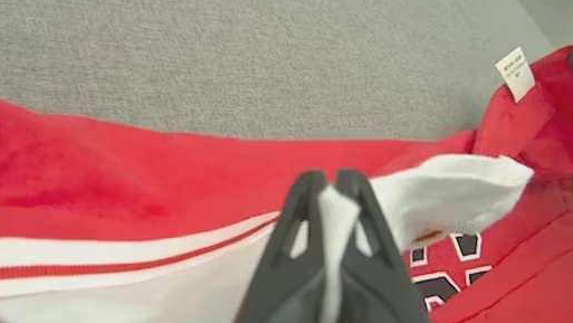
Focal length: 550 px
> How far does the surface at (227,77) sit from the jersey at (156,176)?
3.4 in
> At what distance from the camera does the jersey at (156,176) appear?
8.2 in
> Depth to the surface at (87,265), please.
6.7 in
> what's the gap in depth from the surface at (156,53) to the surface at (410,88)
4.6 in
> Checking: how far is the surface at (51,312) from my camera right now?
6.1 in
